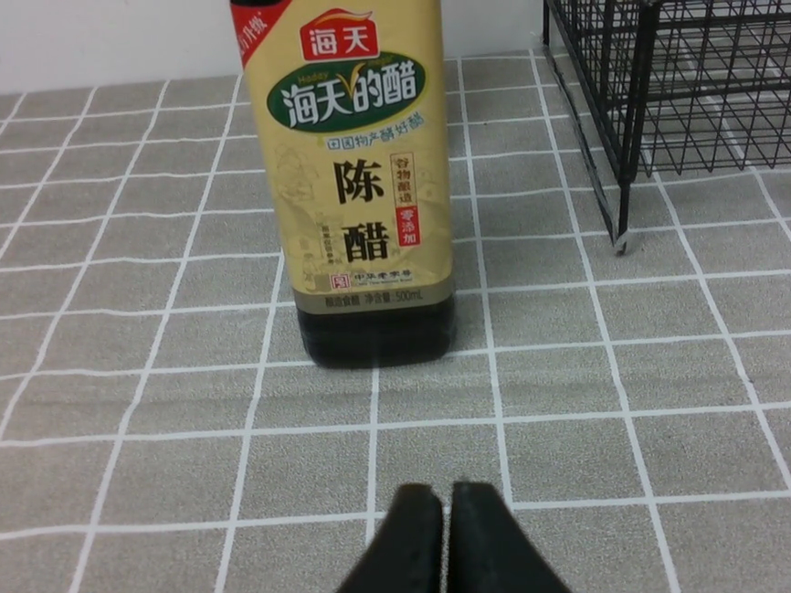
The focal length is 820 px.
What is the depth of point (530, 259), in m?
0.385
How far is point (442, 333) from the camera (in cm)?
32.7
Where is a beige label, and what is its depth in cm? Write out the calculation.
Position in the image: (343, 60)
Edge pixels: (264, 159), (447, 148)
Size in pixels = sqrt((447 - 264)^2 + (159 - 148)^2) = 183 px
True size ≈ 6.1 cm
Distance = focal length * true size / size in pixels = 820 * 6.1 / 183 = 27.3 cm
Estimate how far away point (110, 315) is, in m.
0.373
